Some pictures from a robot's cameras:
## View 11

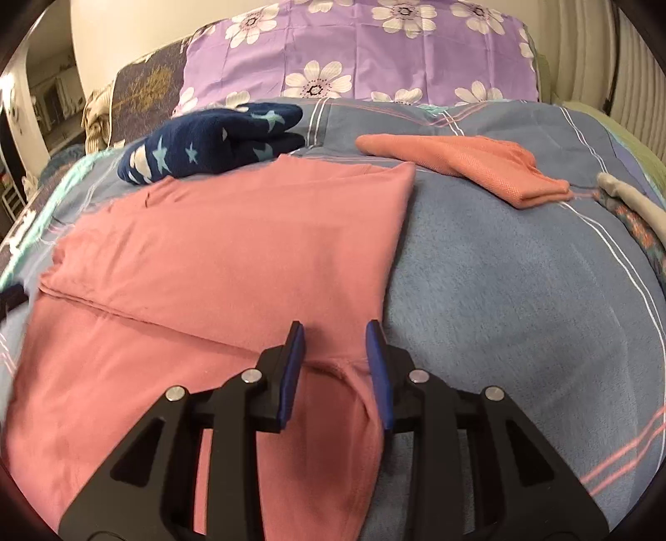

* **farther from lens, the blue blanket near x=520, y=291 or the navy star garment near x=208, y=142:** The navy star garment
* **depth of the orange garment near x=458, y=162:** 20 cm
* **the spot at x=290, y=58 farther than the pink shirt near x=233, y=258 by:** 53 cm
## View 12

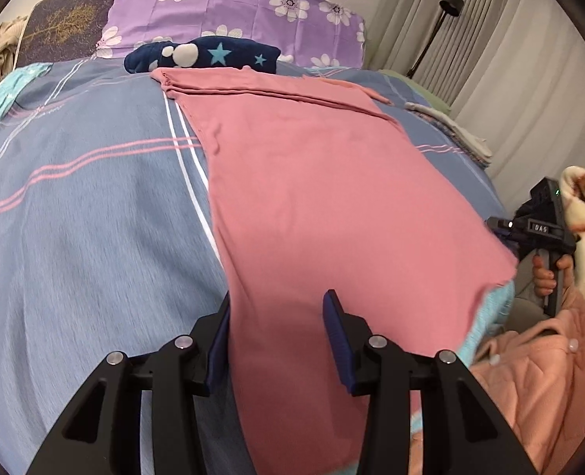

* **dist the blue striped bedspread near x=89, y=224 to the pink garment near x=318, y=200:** 16 cm
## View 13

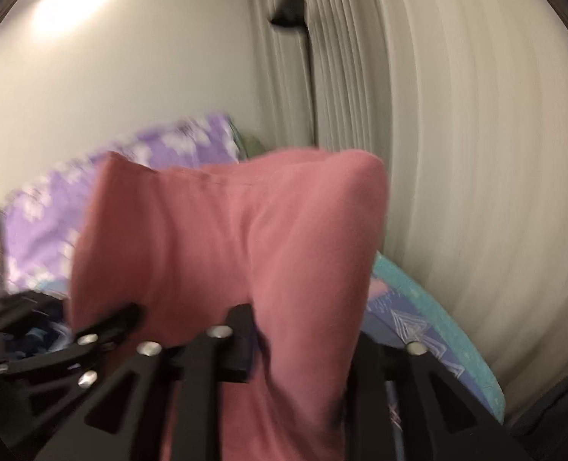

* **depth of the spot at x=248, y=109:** 121 cm
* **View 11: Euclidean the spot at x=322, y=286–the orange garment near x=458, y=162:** 17 cm
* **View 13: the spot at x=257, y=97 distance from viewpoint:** 120 cm
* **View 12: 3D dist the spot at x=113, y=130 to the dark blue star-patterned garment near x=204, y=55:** 36 cm
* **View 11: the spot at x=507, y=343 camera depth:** 10 cm
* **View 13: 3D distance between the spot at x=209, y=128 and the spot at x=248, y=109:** 32 cm
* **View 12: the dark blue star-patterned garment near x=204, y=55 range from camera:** 39 cm
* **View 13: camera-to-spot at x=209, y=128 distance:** 101 cm
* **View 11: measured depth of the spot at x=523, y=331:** 10 cm
